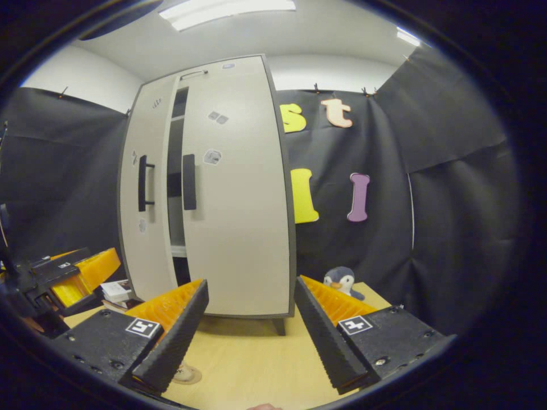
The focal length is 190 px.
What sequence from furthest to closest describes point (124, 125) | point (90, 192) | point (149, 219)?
point (124, 125), point (90, 192), point (149, 219)

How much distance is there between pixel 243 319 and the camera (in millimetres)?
524

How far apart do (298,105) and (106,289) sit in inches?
56.64

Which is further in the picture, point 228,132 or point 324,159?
point 324,159

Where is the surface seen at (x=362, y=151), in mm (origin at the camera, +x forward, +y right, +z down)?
(913, 512, -338)

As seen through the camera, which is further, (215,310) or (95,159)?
(95,159)

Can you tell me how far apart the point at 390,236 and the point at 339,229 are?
0.355 meters

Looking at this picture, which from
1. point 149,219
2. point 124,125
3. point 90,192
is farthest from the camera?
point 124,125

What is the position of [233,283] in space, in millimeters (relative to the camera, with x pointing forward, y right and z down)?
(406, -92, 222)

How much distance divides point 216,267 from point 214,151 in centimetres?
32.9

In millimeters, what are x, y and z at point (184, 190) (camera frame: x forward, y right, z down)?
(394, -210, -41)

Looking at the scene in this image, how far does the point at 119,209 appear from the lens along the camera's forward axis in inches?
16.38

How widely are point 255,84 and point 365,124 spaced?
78.4 centimetres

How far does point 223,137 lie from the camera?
423 millimetres

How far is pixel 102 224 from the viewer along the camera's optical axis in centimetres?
75.2

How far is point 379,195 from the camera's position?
0.924 m

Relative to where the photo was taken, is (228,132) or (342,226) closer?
(228,132)

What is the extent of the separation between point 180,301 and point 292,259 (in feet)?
1.109

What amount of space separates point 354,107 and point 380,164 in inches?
17.13

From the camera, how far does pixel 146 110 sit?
408 mm

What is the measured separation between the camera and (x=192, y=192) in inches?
15.56

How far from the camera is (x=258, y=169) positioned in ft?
1.377

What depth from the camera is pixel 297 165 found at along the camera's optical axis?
3.136 feet
